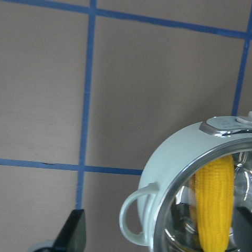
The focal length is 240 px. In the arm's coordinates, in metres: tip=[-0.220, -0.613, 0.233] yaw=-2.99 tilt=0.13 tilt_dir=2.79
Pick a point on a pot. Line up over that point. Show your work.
Pot: at (179, 152)
Spot straight below the gripper: (130, 139)
Gap right in the picture ≈ 0.047 m
Gap up in the picture ≈ 0.009 m, after correcting for the viewing angle (in raw pixels, the point is below the landing spot)
Picture right, in the arm's axes = (cos(yaw), sin(yaw)) = (cos(-2.99), sin(-2.99)) = (-0.989, -0.151)
Picture up, in the arm's axes = (-sin(yaw), cos(yaw)) = (0.151, -0.989)
Move = gap right · picture right + gap up · picture up = 0.047 · (-0.989, -0.151) + 0.009 · (0.151, -0.989) = (-0.045, -0.016) m
Goal = tip + move = (-0.220, -0.613) + (-0.045, -0.016) = (-0.265, -0.629) m
Distance to move = √((-0.045)² + (-0.016)²) = 0.048 m
Lined up before the move (within 0.02 m)? 0.048 ≥ 0.02, so no
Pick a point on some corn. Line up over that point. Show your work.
Corn: at (215, 199)
Spot straight below the gripper: (130, 139)
Gap right in the picture ≈ 0.104 m
Gap up in the picture ≈ -0.065 m
Picture right, in the arm's axes = (cos(yaw), sin(yaw)) = (cos(-2.99), sin(-2.99)) = (-0.989, -0.151)
Picture up, in the arm's axes = (-sin(yaw), cos(yaw)) = (0.151, -0.989)
Move = gap right · picture right + gap up · picture up = 0.104 · (-0.989, -0.151) + (-0.065) · (0.151, -0.989) = (-0.113, 0.049) m
Goal = tip + move = (-0.220, -0.613) + (-0.113, 0.049) = (-0.333, -0.564) m
Distance to move = √((-0.113)² + 0.049²) = 0.123 m
Lined up before the move (within 0.02 m)? 0.123 ≥ 0.02, so no
